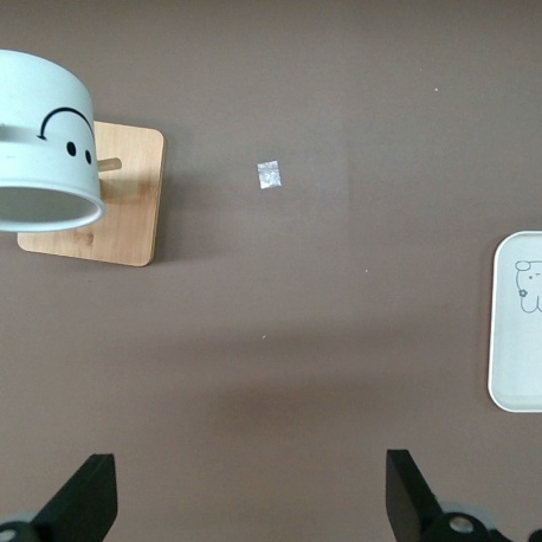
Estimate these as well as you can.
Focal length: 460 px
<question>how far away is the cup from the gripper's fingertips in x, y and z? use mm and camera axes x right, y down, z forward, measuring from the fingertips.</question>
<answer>(-138, -145, 94)</answer>
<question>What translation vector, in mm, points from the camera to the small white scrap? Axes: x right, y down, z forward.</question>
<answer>(-15, -133, 543)</answer>
